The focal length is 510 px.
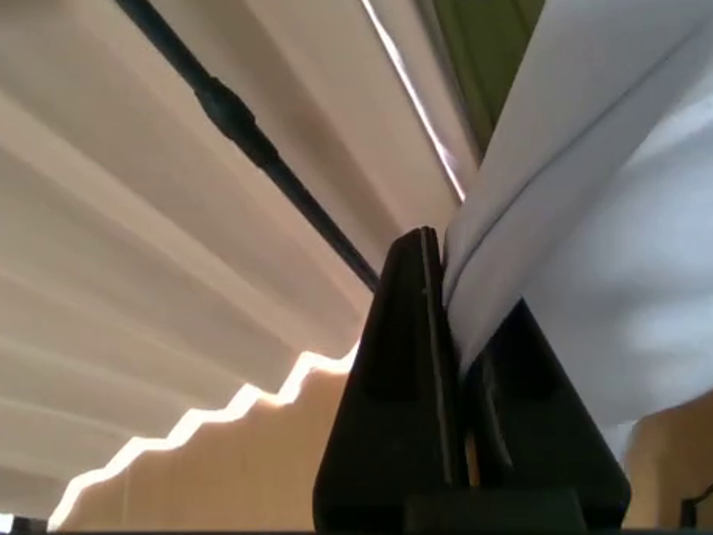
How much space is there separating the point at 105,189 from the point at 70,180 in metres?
0.039

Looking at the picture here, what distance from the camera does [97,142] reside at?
0.641 meters

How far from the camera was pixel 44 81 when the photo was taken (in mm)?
568

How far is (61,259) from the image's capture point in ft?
2.601

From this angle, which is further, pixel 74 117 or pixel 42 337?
pixel 42 337

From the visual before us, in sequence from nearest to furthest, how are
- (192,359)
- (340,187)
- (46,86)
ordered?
(46,86) → (340,187) → (192,359)

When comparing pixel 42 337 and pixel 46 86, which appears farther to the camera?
pixel 42 337

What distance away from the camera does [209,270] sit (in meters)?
0.871

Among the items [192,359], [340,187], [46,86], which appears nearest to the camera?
[46,86]

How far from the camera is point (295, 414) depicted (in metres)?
1.295

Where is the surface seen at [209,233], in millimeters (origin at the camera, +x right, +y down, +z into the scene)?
(-221, -52, 800)

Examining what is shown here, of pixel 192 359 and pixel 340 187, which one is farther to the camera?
pixel 192 359

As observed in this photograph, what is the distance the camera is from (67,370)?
3.386 feet

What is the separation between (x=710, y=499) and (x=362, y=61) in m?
0.873

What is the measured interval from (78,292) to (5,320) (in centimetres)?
13.0

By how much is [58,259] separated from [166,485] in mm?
833

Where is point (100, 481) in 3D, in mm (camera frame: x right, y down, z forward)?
(-715, 604, 1494)

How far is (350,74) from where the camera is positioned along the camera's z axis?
2.039 ft

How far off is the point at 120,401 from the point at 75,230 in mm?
568

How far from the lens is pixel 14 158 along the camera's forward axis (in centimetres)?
63.6

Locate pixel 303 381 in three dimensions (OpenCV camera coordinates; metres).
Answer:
(-0.128, 0.283, 1.282)

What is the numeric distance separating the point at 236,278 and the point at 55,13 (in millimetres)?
478

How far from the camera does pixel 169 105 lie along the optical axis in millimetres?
606
